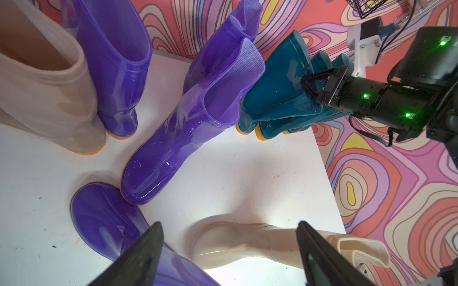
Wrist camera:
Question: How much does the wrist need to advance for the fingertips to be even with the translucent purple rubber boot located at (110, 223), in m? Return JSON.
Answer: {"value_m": 0.112}

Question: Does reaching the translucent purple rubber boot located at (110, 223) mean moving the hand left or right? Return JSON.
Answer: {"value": "left"}

